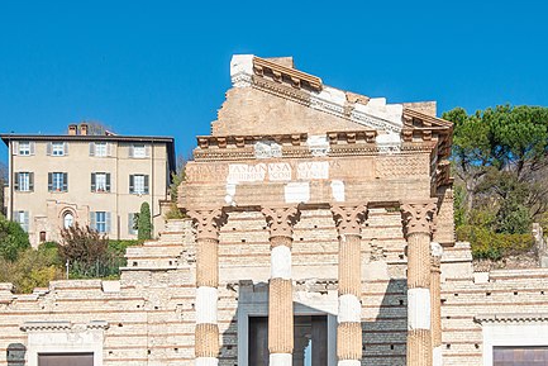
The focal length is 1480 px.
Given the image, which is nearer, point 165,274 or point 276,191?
point 276,191

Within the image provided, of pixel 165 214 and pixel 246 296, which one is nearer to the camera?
pixel 246 296

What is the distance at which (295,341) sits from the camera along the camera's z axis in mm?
43162

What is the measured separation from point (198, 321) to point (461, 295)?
9288 millimetres

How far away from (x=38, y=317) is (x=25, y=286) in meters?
19.9

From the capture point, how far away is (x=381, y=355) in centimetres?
4259

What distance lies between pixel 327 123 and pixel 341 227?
9.98 ft

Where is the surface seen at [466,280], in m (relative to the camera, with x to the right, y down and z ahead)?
(5.67, 2.87, 43.32)

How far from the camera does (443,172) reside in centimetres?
4087

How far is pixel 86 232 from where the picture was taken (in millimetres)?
77355

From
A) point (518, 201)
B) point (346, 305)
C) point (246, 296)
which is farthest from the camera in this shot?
point (518, 201)

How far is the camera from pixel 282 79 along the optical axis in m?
39.5

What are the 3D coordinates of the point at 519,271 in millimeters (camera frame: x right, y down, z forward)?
(7242, 2609, 43324)

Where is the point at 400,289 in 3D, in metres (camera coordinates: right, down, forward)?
(3.74, 3.14, 43.42)

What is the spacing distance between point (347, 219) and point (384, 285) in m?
6.67

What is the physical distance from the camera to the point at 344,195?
3748 centimetres

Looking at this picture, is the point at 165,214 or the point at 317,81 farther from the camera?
the point at 165,214

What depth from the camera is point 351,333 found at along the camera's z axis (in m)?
36.7

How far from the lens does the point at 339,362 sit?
121 feet

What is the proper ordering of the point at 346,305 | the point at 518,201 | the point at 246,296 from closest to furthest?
the point at 346,305
the point at 246,296
the point at 518,201

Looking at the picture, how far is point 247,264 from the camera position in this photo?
4469 cm

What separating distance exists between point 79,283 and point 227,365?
5.44 metres

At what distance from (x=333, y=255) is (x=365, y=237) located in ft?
3.76
